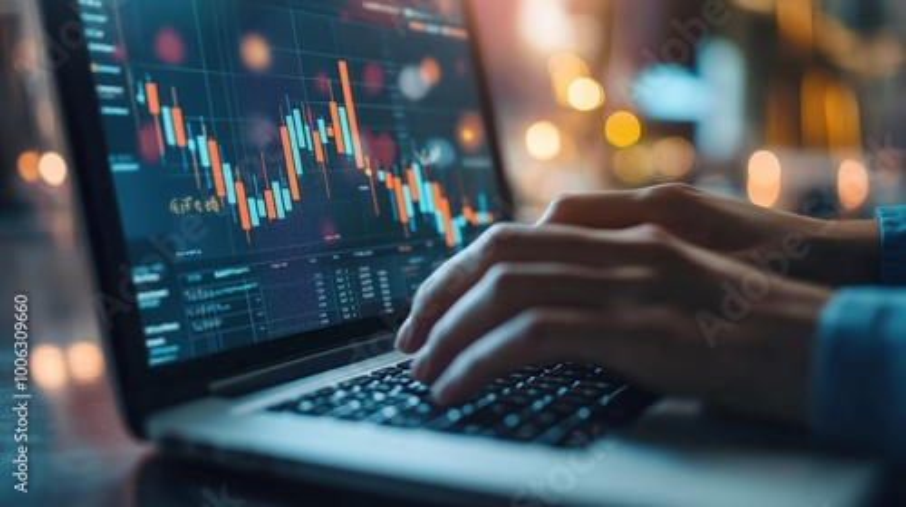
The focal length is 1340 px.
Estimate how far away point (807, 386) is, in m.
0.592
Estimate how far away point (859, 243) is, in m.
0.779
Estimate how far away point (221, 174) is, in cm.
72.5
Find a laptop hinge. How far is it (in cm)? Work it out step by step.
Pixel: (301, 368)
Edge pixels: (211, 392), (392, 343)
Apparent size = √((392 - 211)² + (392 - 343)²) = 188 px
Physical size ≈ 10.1 cm
Distance = focal length × physical size / apparent size = 1340 × 10.1 / 188 = 72.0 cm
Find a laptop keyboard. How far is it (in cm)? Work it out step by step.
Pixel: (493, 411)
Edge pixels: (269, 408), (645, 404)
Apparent size = √((645 - 269)² + (408 - 404)²) = 376 px
Physical size ≈ 17.9 cm
Distance = focal length × physical size / apparent size = 1340 × 17.9 / 376 = 63.8 cm
